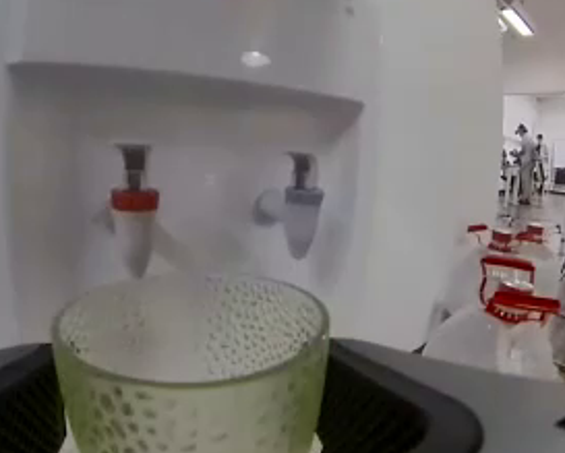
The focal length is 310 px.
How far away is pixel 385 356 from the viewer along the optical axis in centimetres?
8.9

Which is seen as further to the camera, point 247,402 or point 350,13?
point 350,13

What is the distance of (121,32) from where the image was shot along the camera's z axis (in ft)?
0.43

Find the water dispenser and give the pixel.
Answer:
[191,67]

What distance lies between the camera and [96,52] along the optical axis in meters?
0.13

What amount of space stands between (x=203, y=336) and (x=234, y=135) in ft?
0.51

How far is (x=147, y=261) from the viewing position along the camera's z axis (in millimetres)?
157

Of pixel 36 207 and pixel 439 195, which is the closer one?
pixel 36 207

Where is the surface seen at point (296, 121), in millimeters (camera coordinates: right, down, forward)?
(14, -85, 250)

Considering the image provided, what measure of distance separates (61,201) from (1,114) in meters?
0.07

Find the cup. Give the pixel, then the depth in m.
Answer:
(191, 433), 0.063 m

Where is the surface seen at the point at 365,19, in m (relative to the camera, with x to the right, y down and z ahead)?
(0.077, -0.167, 0.233)

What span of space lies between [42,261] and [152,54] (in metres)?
0.15

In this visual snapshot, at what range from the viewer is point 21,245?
0.14 m

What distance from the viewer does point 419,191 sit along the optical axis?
2.817 ft

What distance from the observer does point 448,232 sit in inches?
40.06

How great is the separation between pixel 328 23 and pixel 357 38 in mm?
33

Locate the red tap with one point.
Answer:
(133, 226)

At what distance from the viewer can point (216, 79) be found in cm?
17.0

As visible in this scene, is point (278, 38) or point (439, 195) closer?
point (278, 38)
